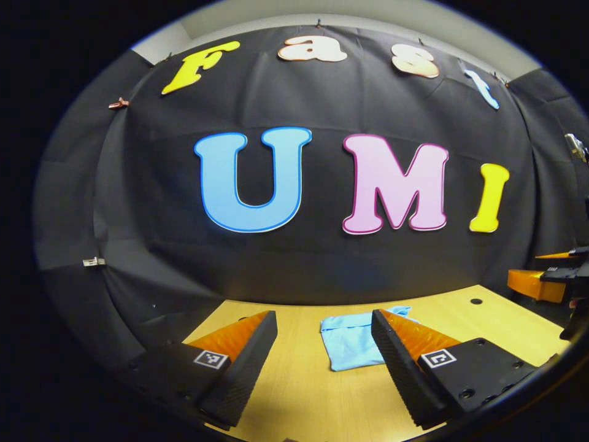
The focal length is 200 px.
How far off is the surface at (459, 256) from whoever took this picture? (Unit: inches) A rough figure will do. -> 20 inches from the camera.
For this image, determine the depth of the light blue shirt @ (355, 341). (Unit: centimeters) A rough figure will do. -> Roughly 42 centimeters.
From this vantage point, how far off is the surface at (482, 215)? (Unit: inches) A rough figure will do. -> I'd say 18 inches.
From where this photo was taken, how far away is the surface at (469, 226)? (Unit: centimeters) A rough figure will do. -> Looks like 48 centimeters.
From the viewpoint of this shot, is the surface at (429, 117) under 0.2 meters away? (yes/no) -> No.
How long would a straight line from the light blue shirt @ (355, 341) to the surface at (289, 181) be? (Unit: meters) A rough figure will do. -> About 0.52 meters, straight-line.
